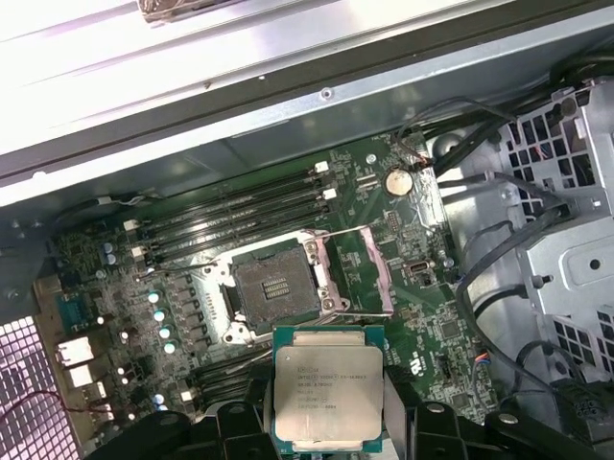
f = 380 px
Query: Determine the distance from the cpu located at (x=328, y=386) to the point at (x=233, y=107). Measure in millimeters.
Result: 113 millimeters
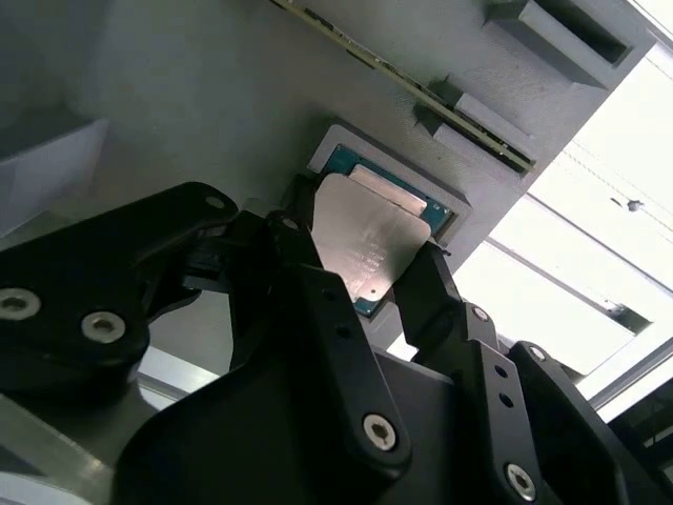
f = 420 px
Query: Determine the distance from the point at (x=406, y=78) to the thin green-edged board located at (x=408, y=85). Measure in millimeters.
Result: 31 millimeters
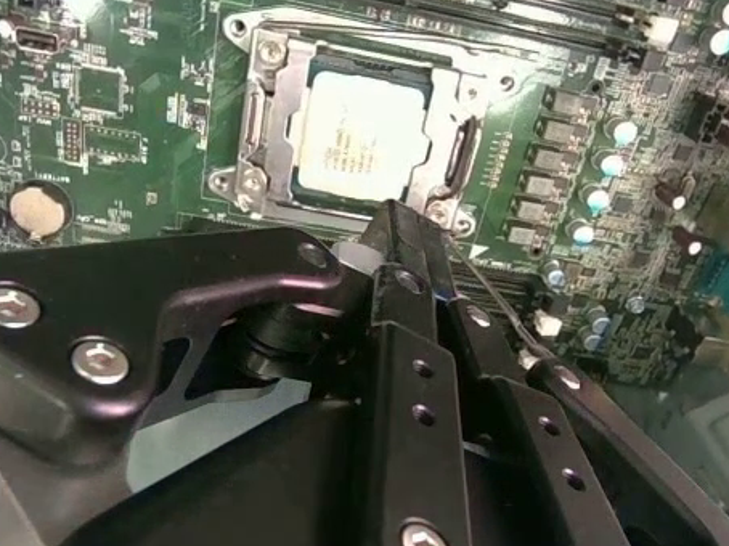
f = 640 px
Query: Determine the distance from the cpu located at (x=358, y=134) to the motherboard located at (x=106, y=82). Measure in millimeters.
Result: 91 millimeters
